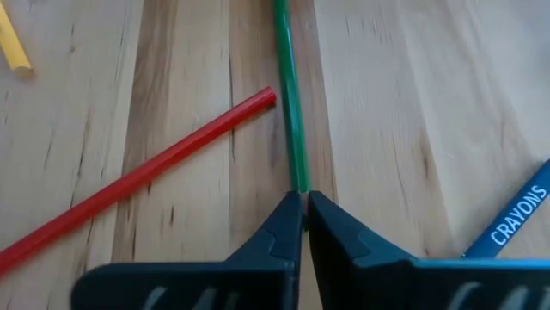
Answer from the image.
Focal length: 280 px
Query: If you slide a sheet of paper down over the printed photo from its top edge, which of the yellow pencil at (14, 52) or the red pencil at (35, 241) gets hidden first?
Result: The yellow pencil
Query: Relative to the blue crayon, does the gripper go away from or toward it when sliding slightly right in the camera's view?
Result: Toward
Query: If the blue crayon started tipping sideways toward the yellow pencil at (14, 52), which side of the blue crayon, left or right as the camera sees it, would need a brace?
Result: Left
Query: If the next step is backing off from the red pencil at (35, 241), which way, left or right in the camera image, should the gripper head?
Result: Right
